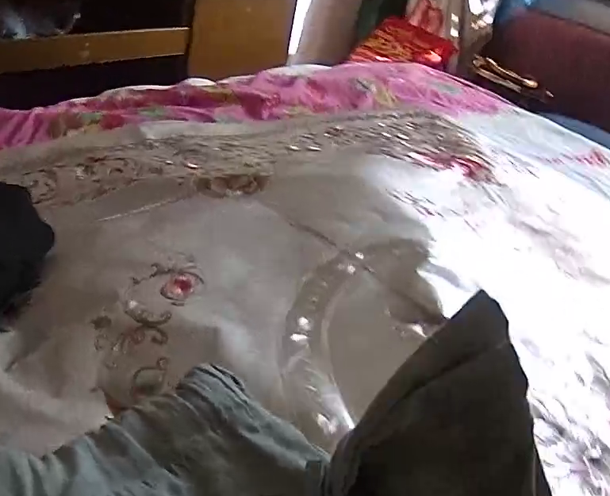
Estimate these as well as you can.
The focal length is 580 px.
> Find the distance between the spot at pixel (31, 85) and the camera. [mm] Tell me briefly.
That's 1169 mm.
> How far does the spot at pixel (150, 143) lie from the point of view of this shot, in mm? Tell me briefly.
Looks like 680 mm.
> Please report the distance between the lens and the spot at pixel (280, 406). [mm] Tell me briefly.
It's 327 mm away.
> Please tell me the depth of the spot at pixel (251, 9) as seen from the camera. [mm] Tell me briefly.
Estimated at 1476 mm.
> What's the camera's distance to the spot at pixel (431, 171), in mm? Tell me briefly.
I'd say 699 mm.
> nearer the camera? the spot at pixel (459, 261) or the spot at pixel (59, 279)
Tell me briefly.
I'd say the spot at pixel (59, 279).
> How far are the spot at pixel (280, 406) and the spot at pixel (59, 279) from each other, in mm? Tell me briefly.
I'd say 203 mm.
